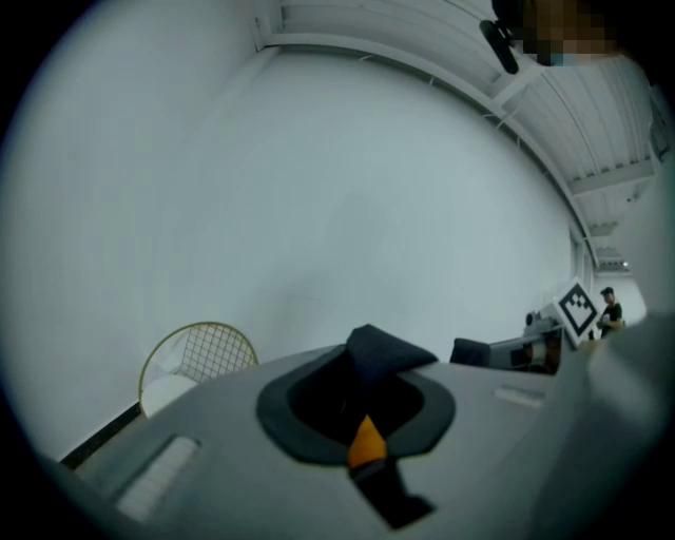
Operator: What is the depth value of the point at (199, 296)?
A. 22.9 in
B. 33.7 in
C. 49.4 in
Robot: A
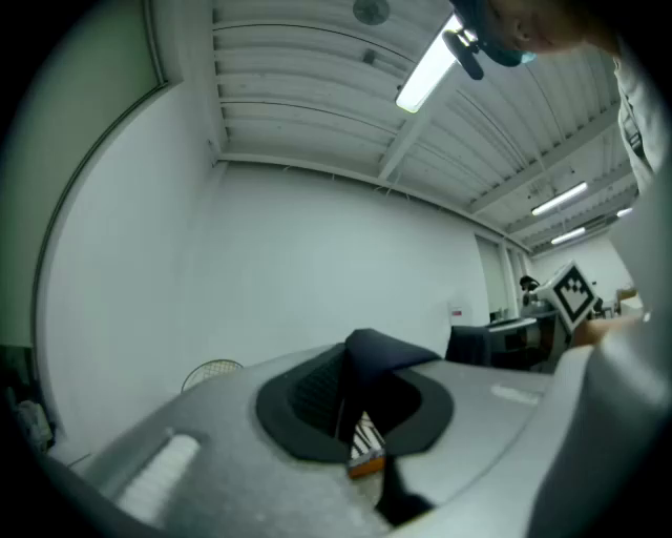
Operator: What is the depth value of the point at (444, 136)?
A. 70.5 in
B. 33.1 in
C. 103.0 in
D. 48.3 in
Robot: D
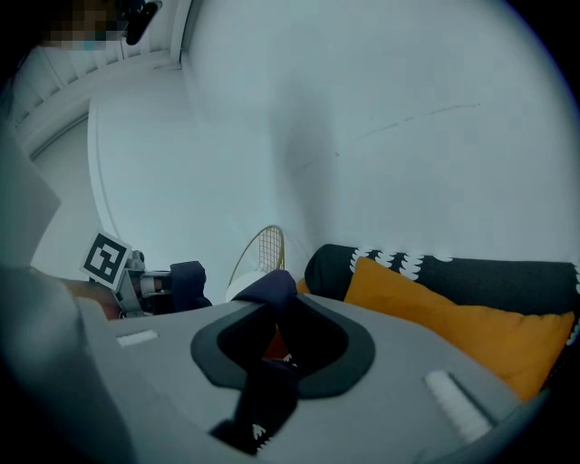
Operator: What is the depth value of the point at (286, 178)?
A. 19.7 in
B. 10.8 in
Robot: A
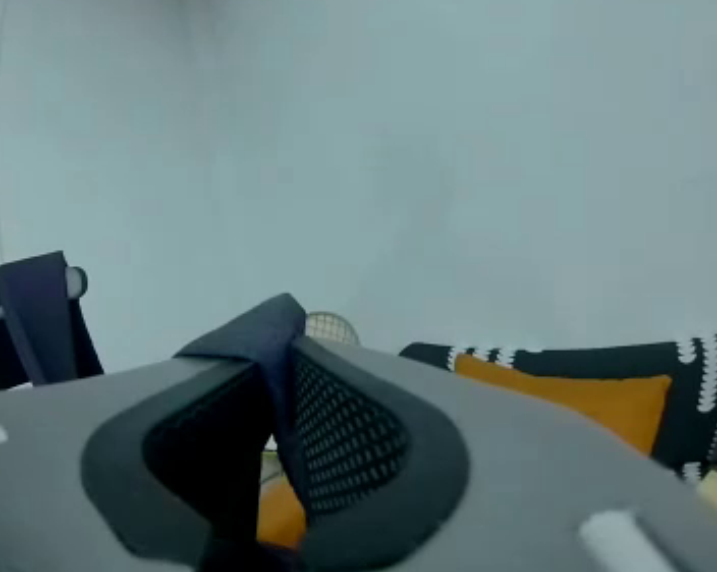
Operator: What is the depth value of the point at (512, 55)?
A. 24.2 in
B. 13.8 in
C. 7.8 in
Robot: A
